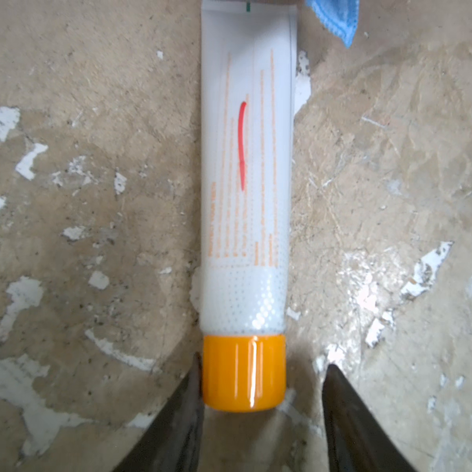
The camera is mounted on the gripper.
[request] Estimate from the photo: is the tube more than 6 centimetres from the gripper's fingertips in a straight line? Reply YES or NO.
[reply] YES
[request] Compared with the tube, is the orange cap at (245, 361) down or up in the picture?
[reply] Down
